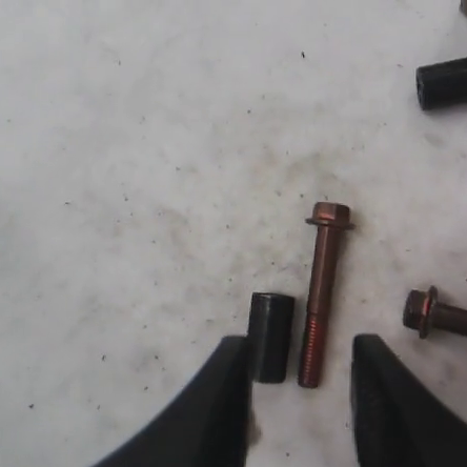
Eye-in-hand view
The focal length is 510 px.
> For a two-finger grasp, how wide is the sleeve?
[A] 3.5 cm
[B] 1.8 cm
[B]
> Can u tell how long the sleeve is
[A] 3.5 cm
[B] 1.7 cm
[A]
> How far is the parallel bolt from where the picture was taken?
[A] 30.2 cm
[B] 44.0 cm
[C] 20.7 cm
[D] 14.2 cm
[C]
> what is distance of the sleeve to the camera
[A] 38.0 cm
[B] 71.0 cm
[C] 20.3 cm
[D] 132.6 cm
[C]
